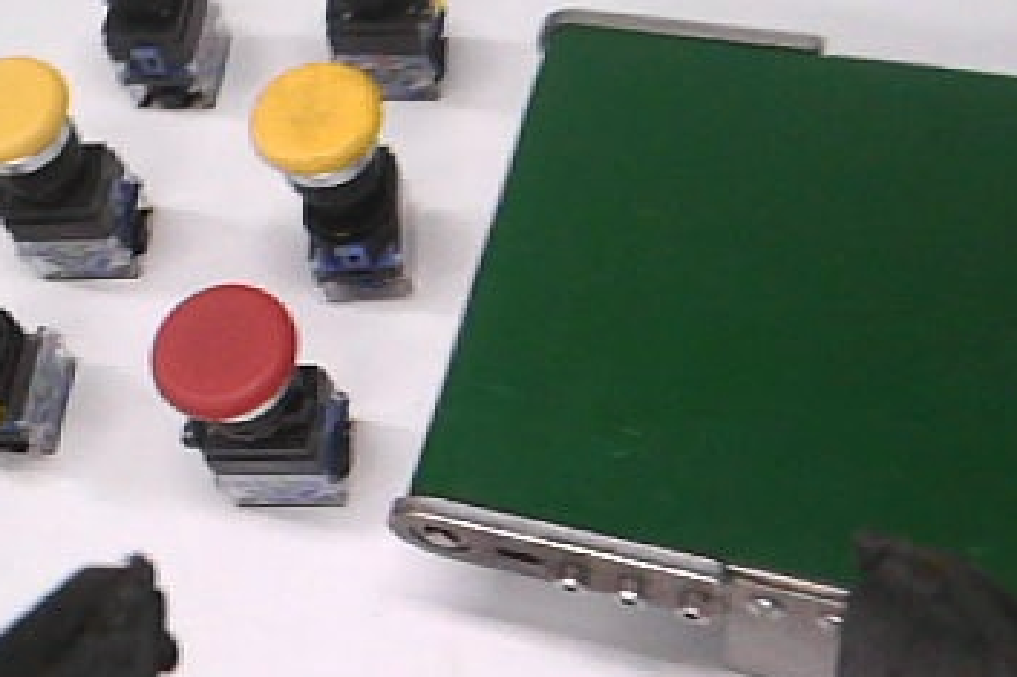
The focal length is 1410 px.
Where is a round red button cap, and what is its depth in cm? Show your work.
Pixel: (226, 344)
Edges: (154, 352), (295, 352)
Apparent size = 295 - 154 = 141 px
Physical size ≈ 3.6 cm
Distance from the camera = focal length · physical size / apparent size = 1410 · 3.6 / 141 = 36.0 cm
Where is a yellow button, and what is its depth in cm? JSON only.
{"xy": [10, 105], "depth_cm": 40.6}
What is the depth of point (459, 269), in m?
0.446
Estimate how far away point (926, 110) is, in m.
0.373
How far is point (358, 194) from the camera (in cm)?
40.6
